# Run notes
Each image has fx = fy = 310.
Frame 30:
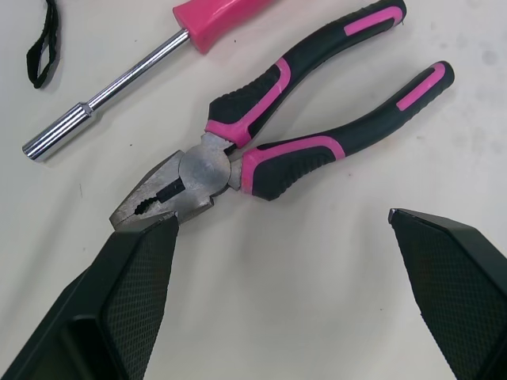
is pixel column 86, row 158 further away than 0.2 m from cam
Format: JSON {"answer": false}
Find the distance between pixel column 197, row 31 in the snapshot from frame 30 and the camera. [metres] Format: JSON {"answer_m": 0.133}
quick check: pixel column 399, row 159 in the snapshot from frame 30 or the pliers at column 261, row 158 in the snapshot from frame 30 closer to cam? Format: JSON {"answer": "pliers at column 261, row 158 in the snapshot from frame 30"}
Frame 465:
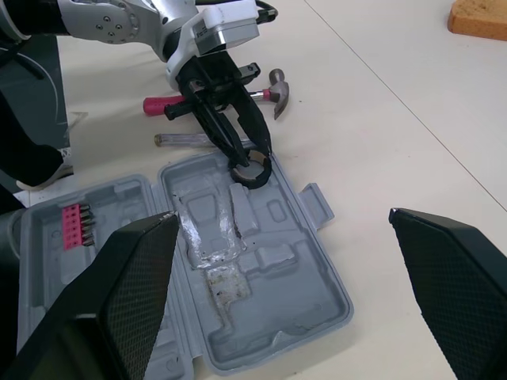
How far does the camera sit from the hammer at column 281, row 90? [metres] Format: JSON {"answer_m": 0.377}
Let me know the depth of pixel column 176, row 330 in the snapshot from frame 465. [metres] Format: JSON {"answer_m": 0.244}
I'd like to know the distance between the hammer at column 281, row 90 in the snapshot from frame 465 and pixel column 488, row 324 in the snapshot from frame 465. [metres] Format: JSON {"answer_m": 0.350}
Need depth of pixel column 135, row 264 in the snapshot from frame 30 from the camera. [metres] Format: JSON {"answer_m": 0.068}
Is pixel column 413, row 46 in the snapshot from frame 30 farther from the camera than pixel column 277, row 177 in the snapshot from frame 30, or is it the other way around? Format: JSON {"answer": "pixel column 413, row 46 in the snapshot from frame 30"}
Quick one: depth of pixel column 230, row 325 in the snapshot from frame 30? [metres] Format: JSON {"answer_m": 0.136}
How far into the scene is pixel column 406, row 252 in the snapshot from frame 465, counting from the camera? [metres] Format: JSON {"answer_m": 0.093}
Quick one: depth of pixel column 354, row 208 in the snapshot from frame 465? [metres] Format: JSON {"answer_m": 0.313}
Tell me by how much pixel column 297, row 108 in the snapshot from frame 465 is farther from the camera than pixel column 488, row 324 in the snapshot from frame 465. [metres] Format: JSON {"answer_m": 0.327}
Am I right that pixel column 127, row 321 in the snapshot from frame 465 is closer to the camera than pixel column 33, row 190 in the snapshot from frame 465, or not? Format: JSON {"answer": true}
